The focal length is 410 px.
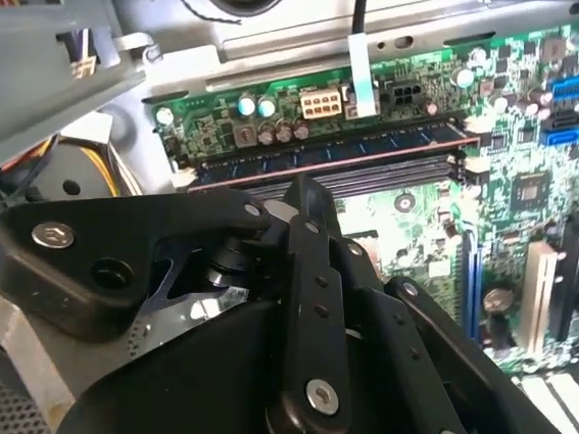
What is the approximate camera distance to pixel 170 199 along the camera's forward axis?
96 mm

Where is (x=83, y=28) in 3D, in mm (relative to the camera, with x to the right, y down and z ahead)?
(-80, -74, 156)

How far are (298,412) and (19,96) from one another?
4.48 inches

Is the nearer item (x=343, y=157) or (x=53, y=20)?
(x=53, y=20)

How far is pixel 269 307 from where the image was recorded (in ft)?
0.286

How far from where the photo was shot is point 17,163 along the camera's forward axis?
17.3cm

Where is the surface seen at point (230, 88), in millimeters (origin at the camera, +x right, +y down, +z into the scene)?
(-29, -64, 199)

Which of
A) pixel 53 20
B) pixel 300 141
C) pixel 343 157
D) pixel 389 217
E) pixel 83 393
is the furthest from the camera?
pixel 389 217

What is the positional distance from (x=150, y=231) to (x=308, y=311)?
3.6 cm

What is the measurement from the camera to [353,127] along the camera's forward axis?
0.207 metres

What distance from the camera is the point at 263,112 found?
195 mm

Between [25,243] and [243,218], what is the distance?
5.1cm

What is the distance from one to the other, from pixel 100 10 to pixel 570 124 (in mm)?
229

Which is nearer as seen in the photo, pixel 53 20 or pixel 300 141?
pixel 53 20

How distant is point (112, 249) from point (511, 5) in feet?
0.692

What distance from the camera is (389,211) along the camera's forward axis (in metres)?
0.232

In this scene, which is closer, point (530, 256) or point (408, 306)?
point (408, 306)

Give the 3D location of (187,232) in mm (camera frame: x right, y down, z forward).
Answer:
(-23, 3, 90)

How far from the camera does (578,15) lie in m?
0.190

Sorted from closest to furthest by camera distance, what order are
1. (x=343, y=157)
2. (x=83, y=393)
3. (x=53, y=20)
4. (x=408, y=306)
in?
(x=83, y=393), (x=408, y=306), (x=53, y=20), (x=343, y=157)

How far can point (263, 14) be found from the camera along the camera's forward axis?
195mm

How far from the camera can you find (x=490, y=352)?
0.939ft

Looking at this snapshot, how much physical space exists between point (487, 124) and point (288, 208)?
0.389ft
